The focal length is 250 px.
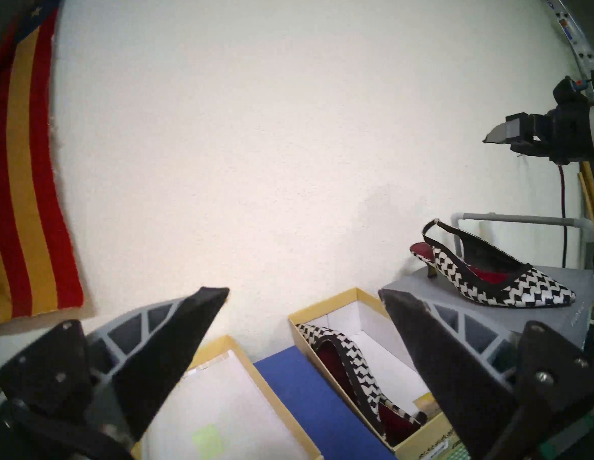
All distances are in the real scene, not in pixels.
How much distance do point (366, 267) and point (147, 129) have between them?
44.7 centimetres

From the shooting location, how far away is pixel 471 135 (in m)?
0.571

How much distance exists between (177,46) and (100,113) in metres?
0.157

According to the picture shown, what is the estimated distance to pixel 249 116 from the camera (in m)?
0.387

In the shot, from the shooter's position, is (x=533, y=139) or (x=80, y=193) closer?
(x=533, y=139)

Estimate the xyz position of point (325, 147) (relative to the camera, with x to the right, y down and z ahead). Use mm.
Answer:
(51, -148, 435)

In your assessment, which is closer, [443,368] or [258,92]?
[443,368]

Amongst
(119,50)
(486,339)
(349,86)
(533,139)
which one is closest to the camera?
(486,339)

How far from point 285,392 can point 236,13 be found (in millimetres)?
576

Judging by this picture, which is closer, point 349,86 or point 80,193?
point 80,193

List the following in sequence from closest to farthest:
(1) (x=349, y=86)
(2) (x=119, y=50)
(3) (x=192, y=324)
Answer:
(3) (x=192, y=324) → (2) (x=119, y=50) → (1) (x=349, y=86)

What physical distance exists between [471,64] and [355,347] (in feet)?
2.547

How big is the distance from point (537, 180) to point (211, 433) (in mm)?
1136

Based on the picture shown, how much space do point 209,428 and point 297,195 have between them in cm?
34.6

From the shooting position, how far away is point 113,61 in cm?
31.1

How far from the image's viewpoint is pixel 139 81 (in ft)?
1.077

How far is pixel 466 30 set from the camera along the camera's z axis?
0.555 m

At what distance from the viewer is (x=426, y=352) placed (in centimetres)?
7.7

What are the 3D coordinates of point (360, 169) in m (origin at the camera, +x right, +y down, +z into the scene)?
(0.121, -0.116, 0.462)

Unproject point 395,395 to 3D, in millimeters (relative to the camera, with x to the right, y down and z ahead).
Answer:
(139, 235, 319)

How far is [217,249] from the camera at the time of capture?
386mm

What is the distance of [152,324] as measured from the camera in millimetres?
75

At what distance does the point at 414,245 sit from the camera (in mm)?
435
